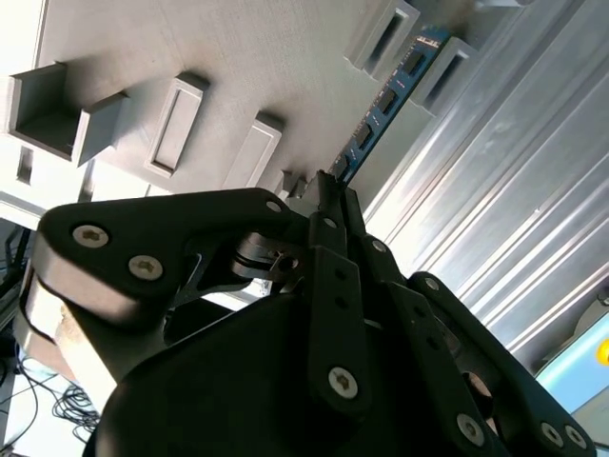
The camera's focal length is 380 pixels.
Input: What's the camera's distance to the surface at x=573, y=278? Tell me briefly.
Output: 11 inches or so.
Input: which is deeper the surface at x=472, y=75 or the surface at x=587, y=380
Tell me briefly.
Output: I'd go with the surface at x=587, y=380.
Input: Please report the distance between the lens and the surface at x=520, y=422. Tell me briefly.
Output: Close to 3 inches.
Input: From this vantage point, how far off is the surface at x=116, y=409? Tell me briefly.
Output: 2 inches from the camera.
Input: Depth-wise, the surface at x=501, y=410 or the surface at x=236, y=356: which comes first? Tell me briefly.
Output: The surface at x=236, y=356 sits closer.
